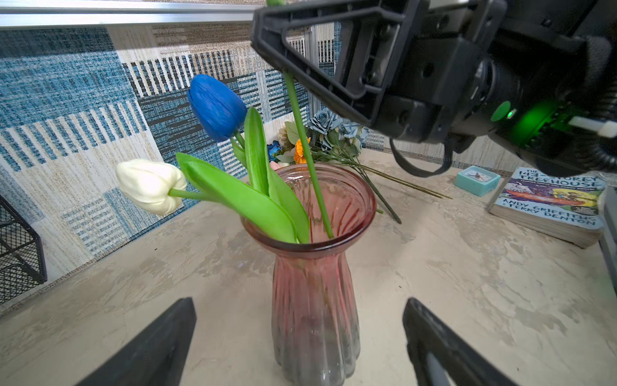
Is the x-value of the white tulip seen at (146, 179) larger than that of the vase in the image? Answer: No
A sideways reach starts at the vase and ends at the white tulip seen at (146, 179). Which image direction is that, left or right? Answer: Left
